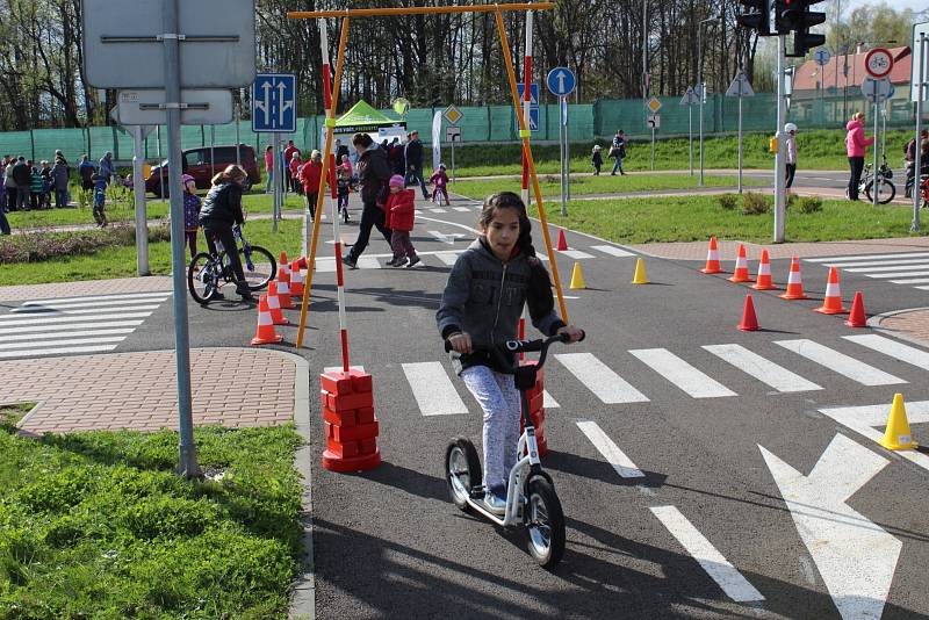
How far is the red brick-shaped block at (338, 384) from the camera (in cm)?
711.7
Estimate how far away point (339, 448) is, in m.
7.191
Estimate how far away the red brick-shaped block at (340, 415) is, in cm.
713.7
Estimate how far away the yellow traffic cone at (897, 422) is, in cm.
749.2
